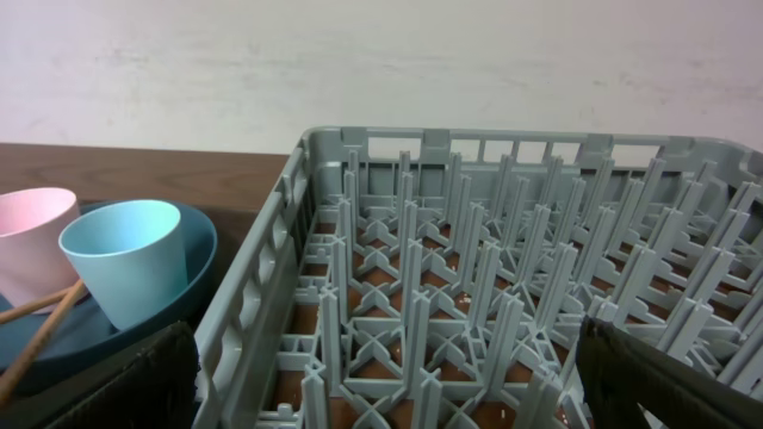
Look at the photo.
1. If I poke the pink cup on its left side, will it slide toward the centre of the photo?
Yes.
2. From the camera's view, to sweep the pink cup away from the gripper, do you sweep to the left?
Yes.
